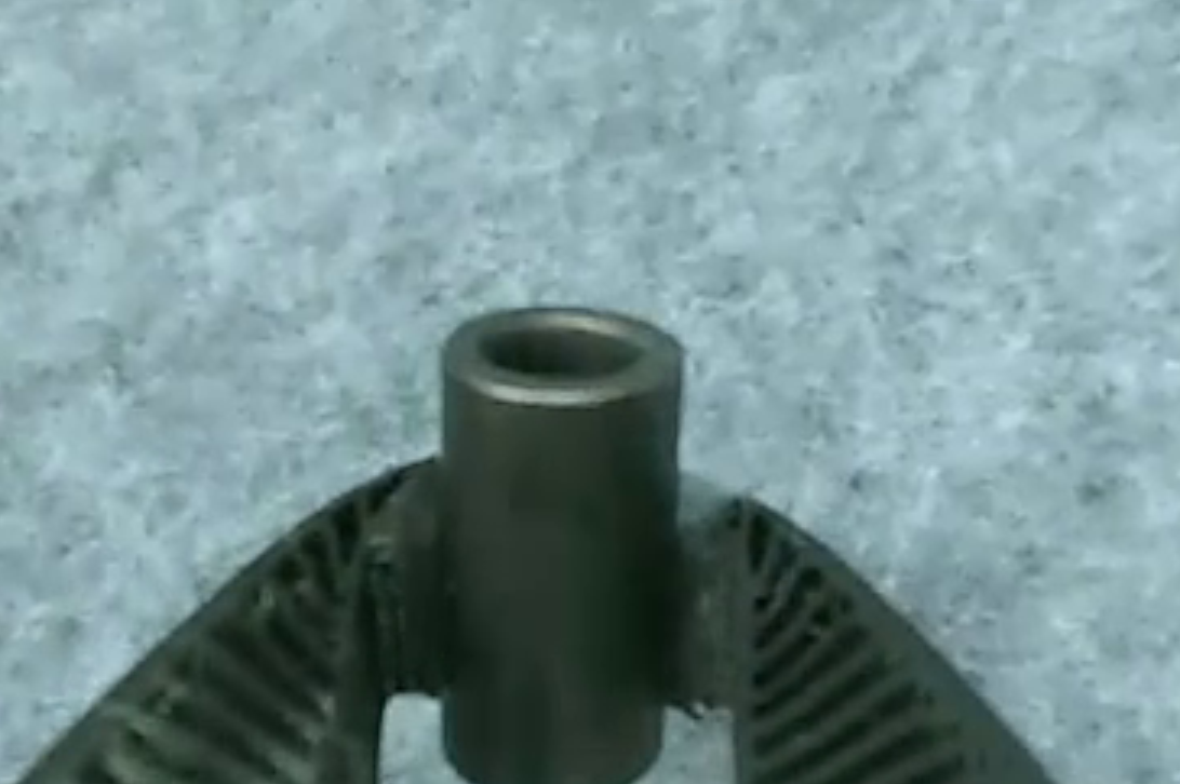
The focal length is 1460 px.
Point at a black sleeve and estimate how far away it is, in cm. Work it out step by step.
Pixel: (555, 490)
Edge pixels: (436, 553), (679, 560)
Apparent size = √((679 - 436)² + (560 - 553)²) = 243 px
Physical size ≈ 1.9 cm
Distance from the camera = focal length · physical size / apparent size = 1460 · 1.9 / 243 = 11.4 cm
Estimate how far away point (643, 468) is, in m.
0.11
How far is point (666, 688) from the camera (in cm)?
11.8
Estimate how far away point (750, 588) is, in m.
0.11
